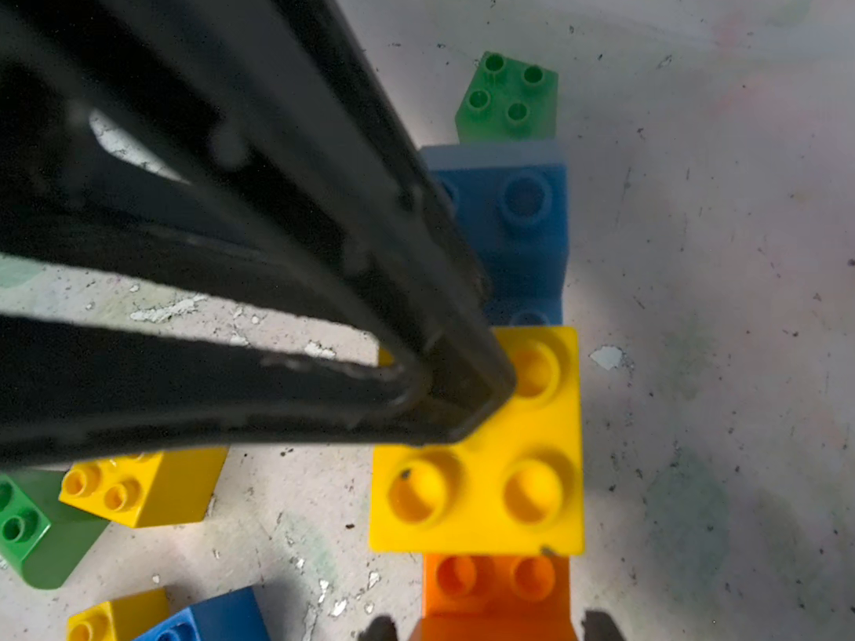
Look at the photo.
If the image is revealed gradually from the bottom up, which of the green brick at (509, 100) or the yellow brick at (154, 489) appears last? the green brick
If a cursor that belongs on the yellow brick at (154, 489) sat on the green brick at (509, 100) instead, which way would it be off, right or left? right
Is pulling the yellow brick at (154, 489) to the left in the photo a way to move it away from the green brick at (509, 100)? yes
After applying np.flipud to the image, which would appear higher, the green brick at (509, 100) or the yellow brick at (154, 489)? the yellow brick
